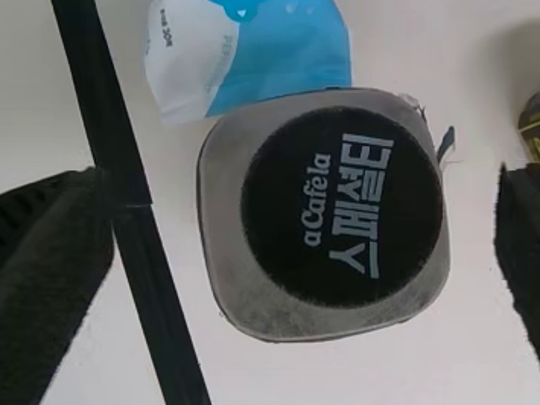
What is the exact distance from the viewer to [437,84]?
0.928 feet

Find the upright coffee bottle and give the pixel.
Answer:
(341, 216)

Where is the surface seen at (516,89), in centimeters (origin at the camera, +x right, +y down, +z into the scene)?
(12.3, -5.6, 28.2)

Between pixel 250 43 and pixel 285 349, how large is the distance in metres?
0.14

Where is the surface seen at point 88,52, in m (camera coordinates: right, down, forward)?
(-0.084, -0.070, 0.285)

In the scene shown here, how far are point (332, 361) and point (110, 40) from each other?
181 mm

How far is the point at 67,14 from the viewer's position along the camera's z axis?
0.29 metres

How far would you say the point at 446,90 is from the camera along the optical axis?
0.28 metres

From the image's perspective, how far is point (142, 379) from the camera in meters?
0.28

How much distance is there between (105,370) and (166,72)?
13.4 centimetres

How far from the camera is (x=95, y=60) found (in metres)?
0.28

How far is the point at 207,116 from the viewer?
0.849ft

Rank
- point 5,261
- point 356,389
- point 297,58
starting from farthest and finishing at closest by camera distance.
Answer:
point 356,389 → point 297,58 → point 5,261

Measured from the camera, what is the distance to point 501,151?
281 mm

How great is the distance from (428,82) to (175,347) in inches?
6.69

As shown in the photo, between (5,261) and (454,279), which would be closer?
(5,261)

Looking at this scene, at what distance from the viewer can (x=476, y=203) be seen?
0.28 meters
